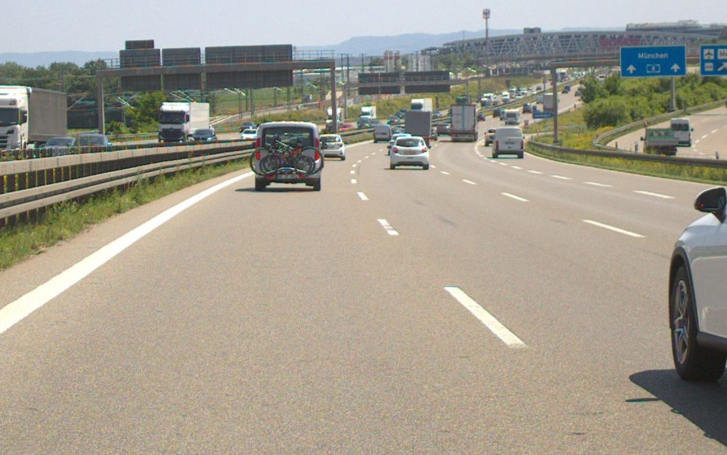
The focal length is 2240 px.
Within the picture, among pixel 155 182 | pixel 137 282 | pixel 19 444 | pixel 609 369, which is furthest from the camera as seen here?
pixel 155 182

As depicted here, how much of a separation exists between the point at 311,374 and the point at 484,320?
14.7ft

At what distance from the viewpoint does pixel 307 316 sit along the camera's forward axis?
18.9 meters

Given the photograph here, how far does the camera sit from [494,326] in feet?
59.0

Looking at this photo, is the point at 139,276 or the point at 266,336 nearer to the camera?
the point at 266,336

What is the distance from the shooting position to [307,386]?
1355cm

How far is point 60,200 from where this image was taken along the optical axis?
33.2 m

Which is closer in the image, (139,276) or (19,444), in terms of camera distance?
(19,444)

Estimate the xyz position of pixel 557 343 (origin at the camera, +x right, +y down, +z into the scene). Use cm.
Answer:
(143, 85, 1657)

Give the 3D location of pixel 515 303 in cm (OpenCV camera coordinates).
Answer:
(138, 68, 2039)

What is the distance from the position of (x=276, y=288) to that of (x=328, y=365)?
708cm

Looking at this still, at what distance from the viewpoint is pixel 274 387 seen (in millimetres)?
13510

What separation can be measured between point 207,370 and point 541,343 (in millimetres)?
3090

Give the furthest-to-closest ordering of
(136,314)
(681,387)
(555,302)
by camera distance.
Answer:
1. (555,302)
2. (136,314)
3. (681,387)

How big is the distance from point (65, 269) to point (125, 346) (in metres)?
8.86

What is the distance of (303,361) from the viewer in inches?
593

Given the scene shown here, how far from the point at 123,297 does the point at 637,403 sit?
8.54 meters

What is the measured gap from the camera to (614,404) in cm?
1277

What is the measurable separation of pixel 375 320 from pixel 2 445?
25.6 feet

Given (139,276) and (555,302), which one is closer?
(555,302)

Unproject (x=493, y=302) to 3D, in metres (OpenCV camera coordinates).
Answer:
(1.17, 0.66, 20.20)

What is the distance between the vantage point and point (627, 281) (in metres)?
23.6

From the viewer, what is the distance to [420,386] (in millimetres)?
13680
